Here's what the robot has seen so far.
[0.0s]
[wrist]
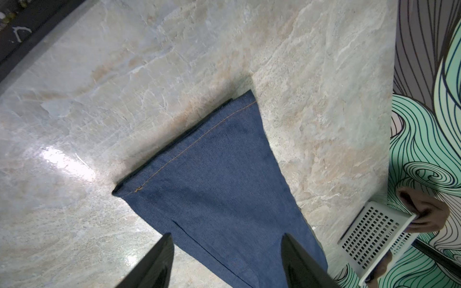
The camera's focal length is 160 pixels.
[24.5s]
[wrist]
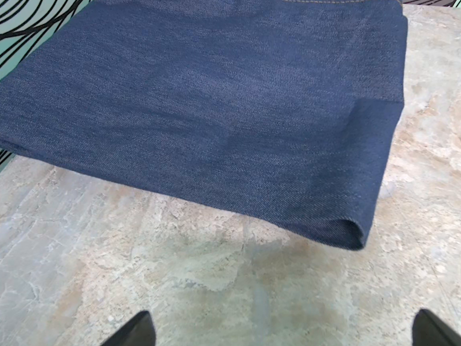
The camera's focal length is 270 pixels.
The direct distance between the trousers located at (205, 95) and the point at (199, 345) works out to 16.6 cm.
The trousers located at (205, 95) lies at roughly 23.1 cm from the camera.
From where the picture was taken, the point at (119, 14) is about 29.4 cm away.
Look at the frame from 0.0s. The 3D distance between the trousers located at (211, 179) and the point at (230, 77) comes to 12.3 cm.
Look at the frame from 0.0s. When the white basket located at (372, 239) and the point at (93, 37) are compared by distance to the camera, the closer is the point at (93, 37).
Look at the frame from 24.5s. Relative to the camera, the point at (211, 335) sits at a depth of 15.2 cm.
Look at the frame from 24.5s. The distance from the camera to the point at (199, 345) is 15.1 cm.
